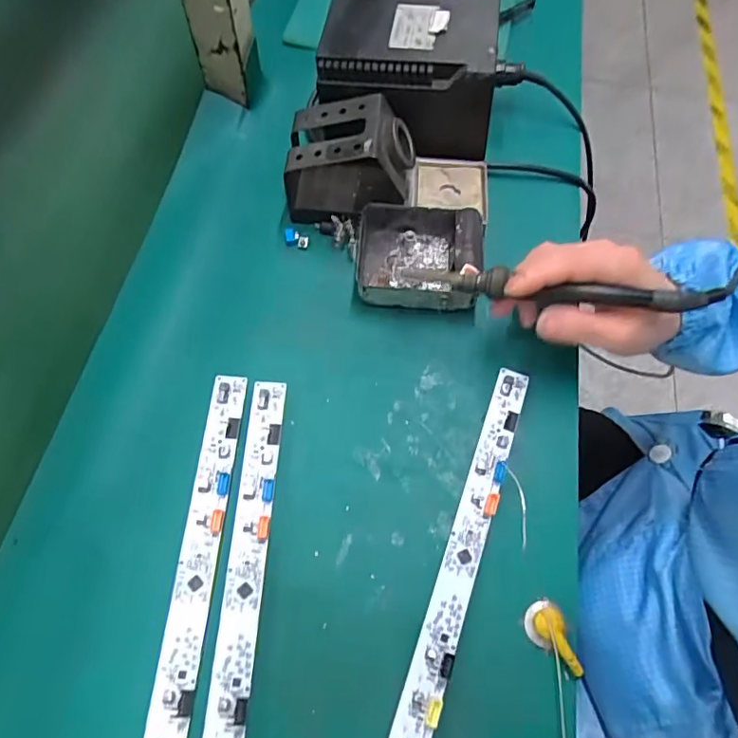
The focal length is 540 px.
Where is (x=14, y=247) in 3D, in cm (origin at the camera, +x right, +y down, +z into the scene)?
(-28.3, -9.7, 44.3)

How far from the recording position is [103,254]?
1.531 ft

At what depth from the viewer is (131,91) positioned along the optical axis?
1.467ft

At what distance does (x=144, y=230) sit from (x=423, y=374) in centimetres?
28.3

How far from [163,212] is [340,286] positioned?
185mm

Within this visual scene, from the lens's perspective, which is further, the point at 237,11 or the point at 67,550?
the point at 237,11

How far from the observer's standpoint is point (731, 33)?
1187 millimetres

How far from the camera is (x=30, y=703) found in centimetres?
34.2

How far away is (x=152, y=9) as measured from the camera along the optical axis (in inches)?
16.84

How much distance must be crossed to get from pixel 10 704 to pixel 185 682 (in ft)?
0.45

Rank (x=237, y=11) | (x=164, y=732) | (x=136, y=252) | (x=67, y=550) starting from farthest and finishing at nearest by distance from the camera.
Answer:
(x=136, y=252) → (x=237, y=11) → (x=67, y=550) → (x=164, y=732)

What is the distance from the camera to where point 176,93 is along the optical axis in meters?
0.47

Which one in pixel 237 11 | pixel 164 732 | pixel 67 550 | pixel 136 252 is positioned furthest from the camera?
pixel 136 252

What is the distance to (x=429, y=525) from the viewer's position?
0.34 meters

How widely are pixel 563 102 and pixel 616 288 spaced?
10.25 inches

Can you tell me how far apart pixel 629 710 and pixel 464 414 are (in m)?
0.27

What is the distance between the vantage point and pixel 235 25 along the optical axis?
43.4 centimetres

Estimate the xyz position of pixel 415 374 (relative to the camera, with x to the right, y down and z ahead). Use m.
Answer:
(0.034, 0.004, 0.387)

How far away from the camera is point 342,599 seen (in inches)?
12.57

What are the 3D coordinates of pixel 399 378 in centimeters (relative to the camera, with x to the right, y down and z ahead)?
(2.3, 0.7, 38.6)

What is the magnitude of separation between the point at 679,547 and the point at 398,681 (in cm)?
26.2

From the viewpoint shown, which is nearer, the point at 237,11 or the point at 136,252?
the point at 237,11

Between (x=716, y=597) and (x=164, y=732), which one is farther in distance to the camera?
(x=716, y=597)
